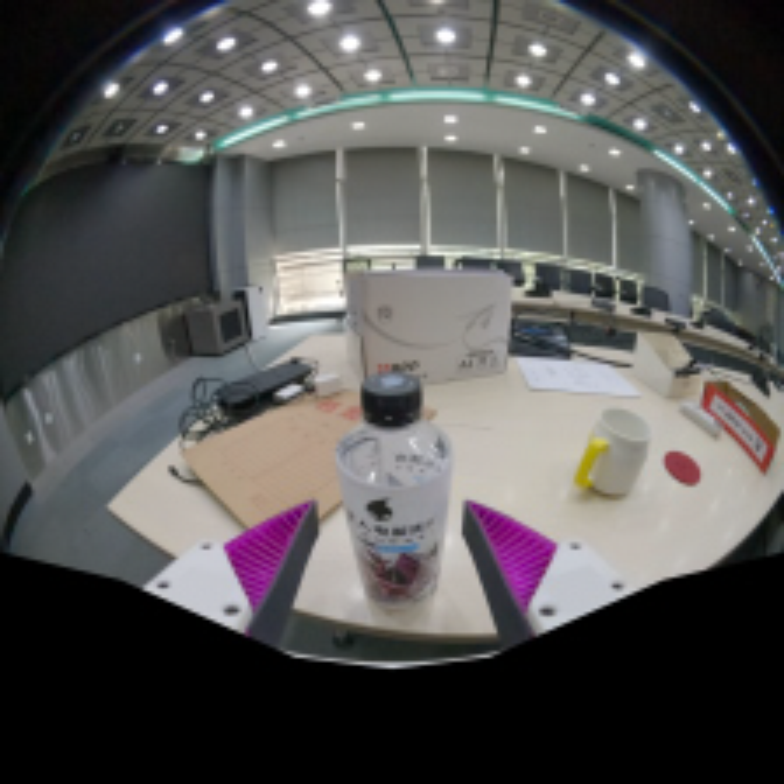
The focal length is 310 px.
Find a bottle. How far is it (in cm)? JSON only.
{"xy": [397, 467], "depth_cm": 15.0}
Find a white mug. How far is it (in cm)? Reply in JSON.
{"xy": [617, 453], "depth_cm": 27.3}
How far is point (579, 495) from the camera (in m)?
0.30
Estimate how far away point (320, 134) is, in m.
3.18
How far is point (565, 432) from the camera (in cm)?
43.4
